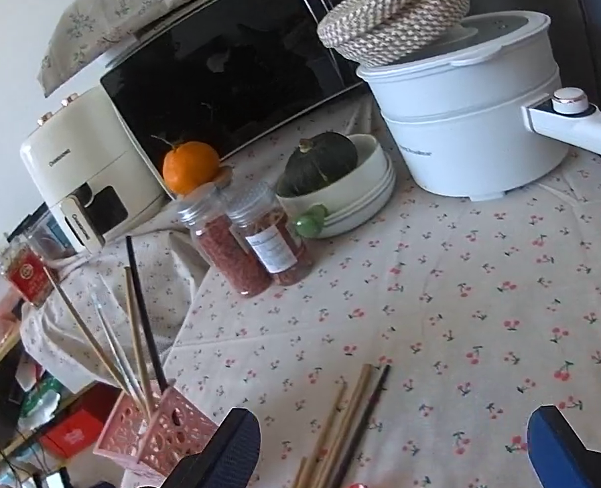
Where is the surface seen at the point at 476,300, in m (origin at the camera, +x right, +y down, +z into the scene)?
(0.155, 0.048, 0.339)

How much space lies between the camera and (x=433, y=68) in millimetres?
354

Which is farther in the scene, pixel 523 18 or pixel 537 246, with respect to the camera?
pixel 523 18

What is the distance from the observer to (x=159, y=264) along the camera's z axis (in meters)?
0.727

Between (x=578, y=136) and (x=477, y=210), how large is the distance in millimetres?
155

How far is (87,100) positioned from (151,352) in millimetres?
598

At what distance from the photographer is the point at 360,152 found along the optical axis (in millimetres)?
541

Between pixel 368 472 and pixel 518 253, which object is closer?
pixel 368 472

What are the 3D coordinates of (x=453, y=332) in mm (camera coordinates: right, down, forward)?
(128, 74, 326)

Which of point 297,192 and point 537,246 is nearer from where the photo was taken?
point 537,246

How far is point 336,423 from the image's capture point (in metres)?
0.316

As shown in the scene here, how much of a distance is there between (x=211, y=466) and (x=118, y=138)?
0.757 metres

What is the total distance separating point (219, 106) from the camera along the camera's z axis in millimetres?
638

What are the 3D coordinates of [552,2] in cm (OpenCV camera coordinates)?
(31.3, -35.3, 42.1)

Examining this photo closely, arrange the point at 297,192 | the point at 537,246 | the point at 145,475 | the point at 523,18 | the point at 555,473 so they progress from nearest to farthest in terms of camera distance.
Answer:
the point at 555,473, the point at 145,475, the point at 537,246, the point at 523,18, the point at 297,192

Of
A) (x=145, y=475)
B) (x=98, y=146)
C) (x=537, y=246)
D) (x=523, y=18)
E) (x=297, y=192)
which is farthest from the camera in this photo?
(x=98, y=146)

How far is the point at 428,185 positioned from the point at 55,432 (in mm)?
1204

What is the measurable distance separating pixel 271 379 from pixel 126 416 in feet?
0.488

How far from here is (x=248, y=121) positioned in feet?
2.159

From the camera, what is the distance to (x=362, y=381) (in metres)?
0.330

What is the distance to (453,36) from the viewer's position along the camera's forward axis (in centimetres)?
38.9

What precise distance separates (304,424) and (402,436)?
0.094 m

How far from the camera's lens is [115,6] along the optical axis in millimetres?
508
